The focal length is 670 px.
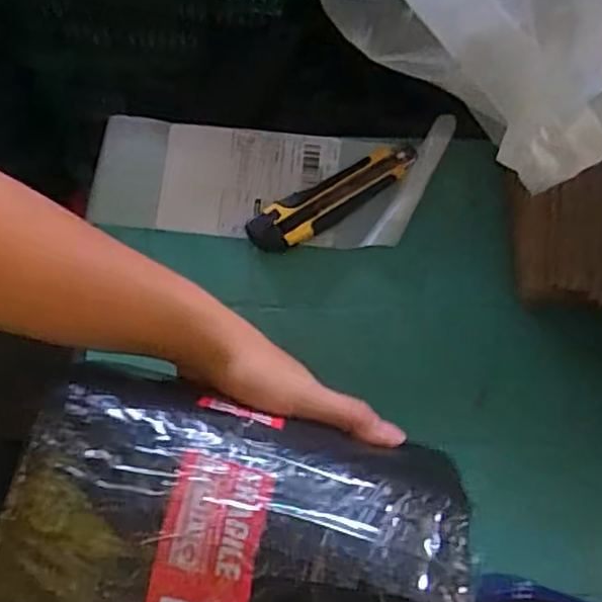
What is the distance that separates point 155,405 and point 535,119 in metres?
0.250

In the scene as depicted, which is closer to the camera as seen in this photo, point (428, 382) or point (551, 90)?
point (551, 90)

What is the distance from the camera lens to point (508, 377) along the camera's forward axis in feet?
1.876

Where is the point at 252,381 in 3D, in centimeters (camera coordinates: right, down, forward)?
(-2.7, 4.4, 36.8)

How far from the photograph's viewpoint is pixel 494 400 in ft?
1.878

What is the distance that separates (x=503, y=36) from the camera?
1.123 feet

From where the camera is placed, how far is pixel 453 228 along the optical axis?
22.65 inches

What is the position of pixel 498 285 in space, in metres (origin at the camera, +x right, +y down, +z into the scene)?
(0.159, -0.013, 0.569)

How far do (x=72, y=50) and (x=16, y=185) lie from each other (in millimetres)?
463

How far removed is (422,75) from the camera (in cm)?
46.7

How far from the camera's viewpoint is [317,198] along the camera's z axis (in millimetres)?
564

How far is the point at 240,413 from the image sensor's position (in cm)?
36.4

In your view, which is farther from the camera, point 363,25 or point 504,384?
point 504,384

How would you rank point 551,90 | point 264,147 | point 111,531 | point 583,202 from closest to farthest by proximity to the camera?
1. point 111,531
2. point 551,90
3. point 583,202
4. point 264,147

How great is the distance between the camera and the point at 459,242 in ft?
1.875

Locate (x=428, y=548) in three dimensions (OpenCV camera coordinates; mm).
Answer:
(59, 116, 326)

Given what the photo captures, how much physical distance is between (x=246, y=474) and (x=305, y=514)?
0.034 metres

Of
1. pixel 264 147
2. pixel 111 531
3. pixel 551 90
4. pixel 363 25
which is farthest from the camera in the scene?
pixel 264 147

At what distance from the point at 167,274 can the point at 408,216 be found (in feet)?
0.905

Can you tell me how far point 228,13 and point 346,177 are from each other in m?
0.230

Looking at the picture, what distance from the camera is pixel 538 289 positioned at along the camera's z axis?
552 millimetres

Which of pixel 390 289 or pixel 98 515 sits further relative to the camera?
pixel 390 289

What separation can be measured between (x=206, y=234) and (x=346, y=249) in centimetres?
11.8
